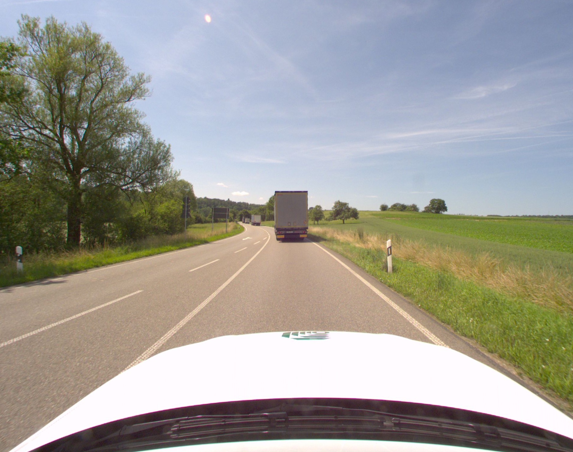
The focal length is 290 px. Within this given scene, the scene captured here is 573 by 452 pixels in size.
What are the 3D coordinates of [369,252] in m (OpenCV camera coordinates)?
(3.57, 1.13, 12.28)

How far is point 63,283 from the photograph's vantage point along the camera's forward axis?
8.28 m

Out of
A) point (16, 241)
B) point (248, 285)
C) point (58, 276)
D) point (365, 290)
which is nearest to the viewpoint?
point (365, 290)

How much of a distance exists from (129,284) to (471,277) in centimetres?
851

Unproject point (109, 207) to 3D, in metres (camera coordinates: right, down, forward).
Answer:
(-13.33, -1.39, 22.84)

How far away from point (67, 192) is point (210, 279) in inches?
698

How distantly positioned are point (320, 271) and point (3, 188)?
16949mm

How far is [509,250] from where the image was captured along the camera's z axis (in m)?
19.6

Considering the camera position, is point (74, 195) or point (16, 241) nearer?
point (16, 241)

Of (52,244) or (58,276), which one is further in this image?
(52,244)

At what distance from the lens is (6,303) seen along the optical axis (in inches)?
245

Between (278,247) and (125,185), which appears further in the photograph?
(125,185)

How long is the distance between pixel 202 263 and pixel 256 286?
16.8 ft

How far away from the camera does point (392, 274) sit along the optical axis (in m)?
7.69

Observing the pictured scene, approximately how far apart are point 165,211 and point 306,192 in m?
17.8

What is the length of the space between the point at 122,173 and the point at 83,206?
20.1 feet

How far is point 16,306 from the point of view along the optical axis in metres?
5.90

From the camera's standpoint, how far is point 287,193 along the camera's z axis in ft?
72.4

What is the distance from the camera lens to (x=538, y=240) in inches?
1187

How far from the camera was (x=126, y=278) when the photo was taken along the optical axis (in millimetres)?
8812

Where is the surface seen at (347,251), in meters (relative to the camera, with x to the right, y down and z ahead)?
(2.97, 1.22, 13.92)

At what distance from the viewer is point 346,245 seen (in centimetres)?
1720

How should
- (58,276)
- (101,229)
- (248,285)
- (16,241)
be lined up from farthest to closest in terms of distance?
1. (101,229)
2. (16,241)
3. (58,276)
4. (248,285)
